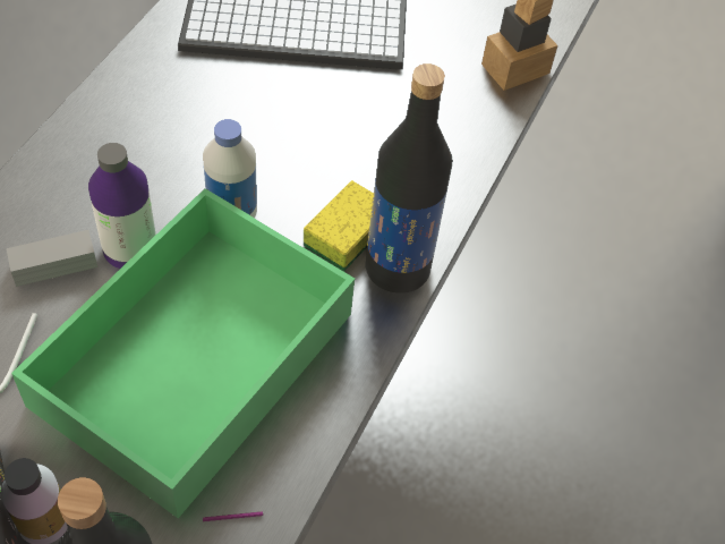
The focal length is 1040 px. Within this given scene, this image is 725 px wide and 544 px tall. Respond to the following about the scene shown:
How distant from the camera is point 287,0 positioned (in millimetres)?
1430

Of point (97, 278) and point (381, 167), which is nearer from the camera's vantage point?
point (381, 167)

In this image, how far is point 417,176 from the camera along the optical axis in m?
1.022

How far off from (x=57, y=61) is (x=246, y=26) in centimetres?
124.8

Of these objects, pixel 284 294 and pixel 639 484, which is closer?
pixel 284 294

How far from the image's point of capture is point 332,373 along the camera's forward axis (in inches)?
43.84

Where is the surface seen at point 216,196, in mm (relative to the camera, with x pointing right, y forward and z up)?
(-162, 1154, 84)

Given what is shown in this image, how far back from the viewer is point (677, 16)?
2725mm

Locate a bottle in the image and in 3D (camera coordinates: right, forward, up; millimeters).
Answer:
(120, 205), at (-253, 1083, 69)

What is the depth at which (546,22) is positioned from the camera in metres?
1.329

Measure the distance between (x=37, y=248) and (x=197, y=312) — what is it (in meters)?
0.192

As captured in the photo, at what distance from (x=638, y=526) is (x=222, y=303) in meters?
1.080

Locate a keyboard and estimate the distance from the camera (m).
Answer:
(299, 31), 1.397 m

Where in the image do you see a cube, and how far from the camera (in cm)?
(522, 30), 131.8 cm

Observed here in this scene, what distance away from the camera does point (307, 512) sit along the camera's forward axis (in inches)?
40.19

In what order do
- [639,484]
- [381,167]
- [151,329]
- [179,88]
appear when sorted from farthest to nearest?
[639,484] > [179,88] > [151,329] > [381,167]

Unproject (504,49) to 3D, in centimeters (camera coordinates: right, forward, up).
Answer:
(18.4, 135.2, 28.8)

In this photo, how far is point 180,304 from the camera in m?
1.148

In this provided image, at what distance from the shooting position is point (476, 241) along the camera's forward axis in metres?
2.251

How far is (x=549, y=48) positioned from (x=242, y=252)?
1.622 ft
